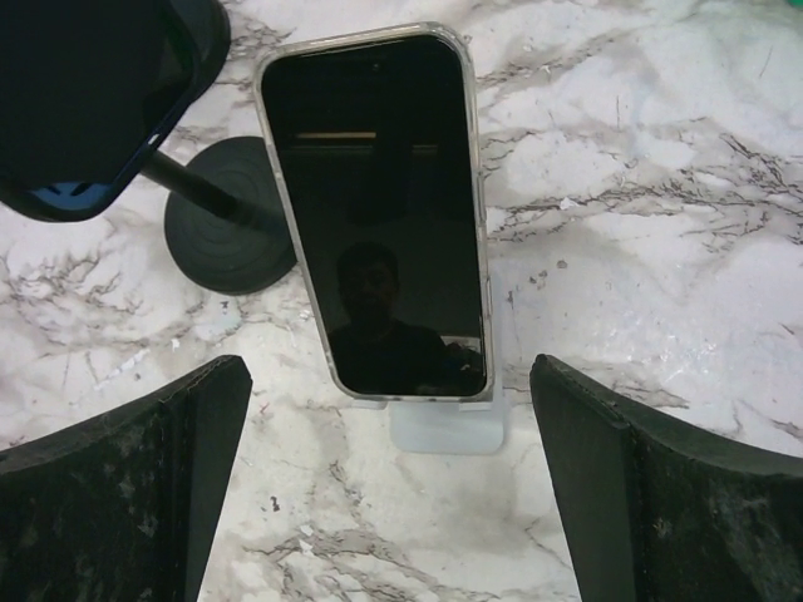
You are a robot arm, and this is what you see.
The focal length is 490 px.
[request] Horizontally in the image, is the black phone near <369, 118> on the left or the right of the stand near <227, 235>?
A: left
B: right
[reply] B
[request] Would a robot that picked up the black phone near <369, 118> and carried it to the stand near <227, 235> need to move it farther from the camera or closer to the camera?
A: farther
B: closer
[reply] A
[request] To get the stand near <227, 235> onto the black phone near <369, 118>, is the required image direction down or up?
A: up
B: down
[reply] A
